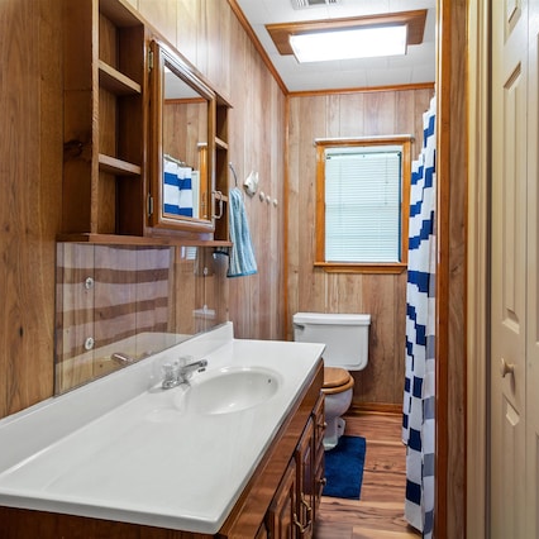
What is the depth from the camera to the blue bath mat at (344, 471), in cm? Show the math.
Edges: (346, 435), (339, 498)
True size parallel to the image plane ≈ 35.3 cm
Apparent size = √((346 − 339)² + (498 − 435)²) = 63 px
Focal length ≈ 410 px
Distance = focal length × true size ÷ apparent size = 410 × 35.3 ÷ 63 = 229.7 cm
